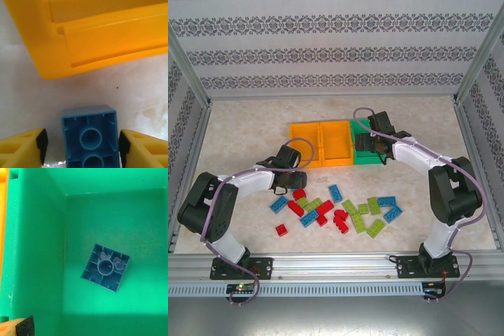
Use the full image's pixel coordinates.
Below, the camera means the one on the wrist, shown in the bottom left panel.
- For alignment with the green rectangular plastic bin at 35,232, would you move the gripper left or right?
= left
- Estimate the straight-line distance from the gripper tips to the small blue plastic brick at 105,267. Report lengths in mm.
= 84
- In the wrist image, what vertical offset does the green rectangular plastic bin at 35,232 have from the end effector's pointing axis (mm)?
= up: 27
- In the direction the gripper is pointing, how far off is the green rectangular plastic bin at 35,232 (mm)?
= 59
